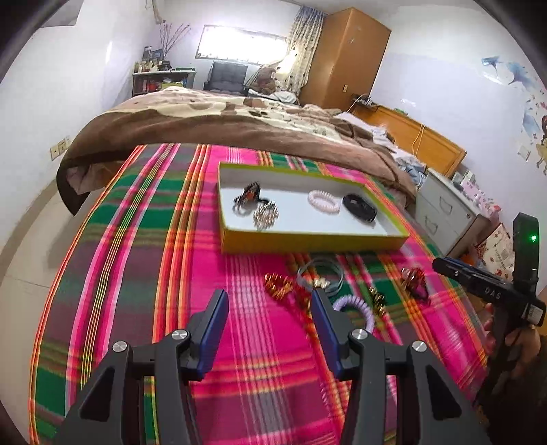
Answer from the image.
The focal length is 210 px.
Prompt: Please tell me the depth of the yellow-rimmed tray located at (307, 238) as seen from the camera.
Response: I'd estimate 21.8 centimeters.

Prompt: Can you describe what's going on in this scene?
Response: A bedroom is seen from above a surface covered in a striped plaid cloth, where a white tray with a yellowish rim holds a few small items. Loose bands and small colourful trinkets are scattered on the cloth in front of the tray. Behind it are a rumpled brown and tan blanket, a bright window with a patterned curtain, and some wooden furniture.

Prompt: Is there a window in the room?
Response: Yes, on the far wall.

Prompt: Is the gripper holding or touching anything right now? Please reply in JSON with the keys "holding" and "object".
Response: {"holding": false, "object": null}

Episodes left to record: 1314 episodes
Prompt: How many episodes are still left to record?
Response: 1314 episodes

